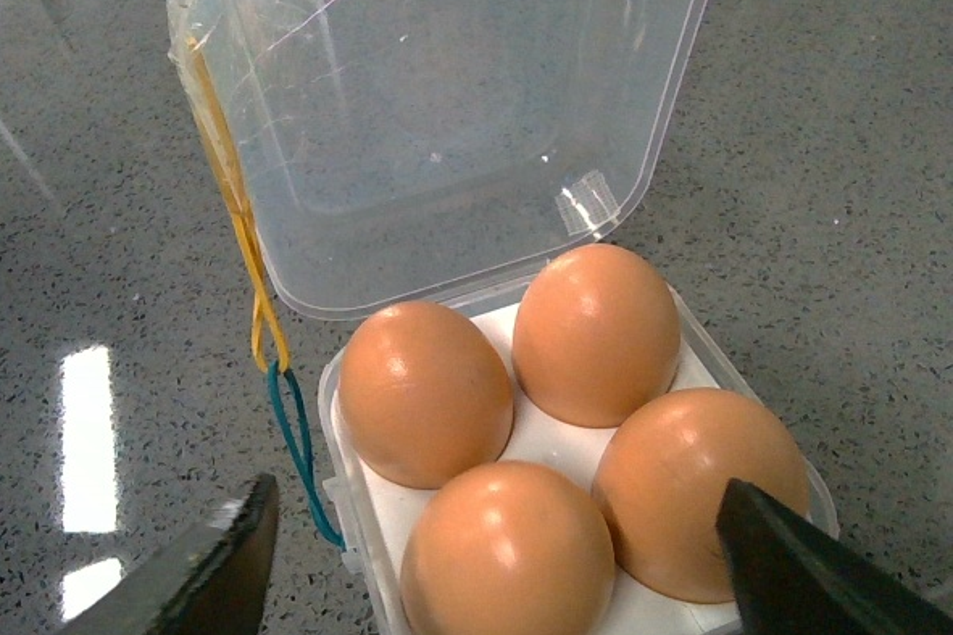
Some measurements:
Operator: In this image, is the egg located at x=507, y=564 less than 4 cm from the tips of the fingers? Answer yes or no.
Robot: Yes.
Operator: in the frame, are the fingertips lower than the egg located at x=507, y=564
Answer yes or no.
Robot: No.
